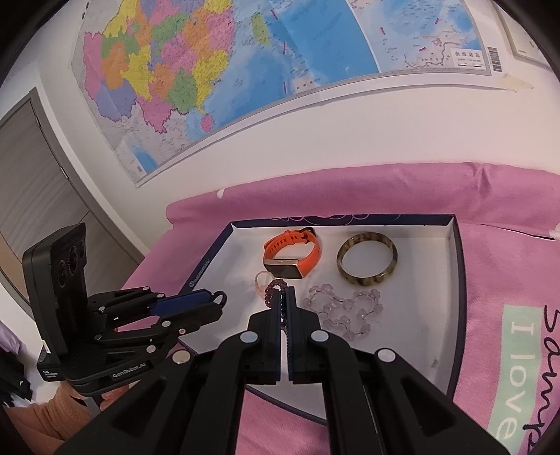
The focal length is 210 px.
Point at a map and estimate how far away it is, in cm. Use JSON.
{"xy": [209, 70], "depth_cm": 22.5}
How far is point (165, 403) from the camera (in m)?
0.04
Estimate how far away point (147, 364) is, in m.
0.10
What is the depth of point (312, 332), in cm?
8.0
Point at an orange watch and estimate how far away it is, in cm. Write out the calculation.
Position in the image: (290, 269)
Edge pixels: (263, 260), (320, 249)
Size in the image = √((320 − 263)² + (260 − 249)²) = 58 px
True size ≈ 6.4 cm
Distance from the camera = focal length × true size / size in the image = 210 × 6.4 / 58 = 23.2 cm
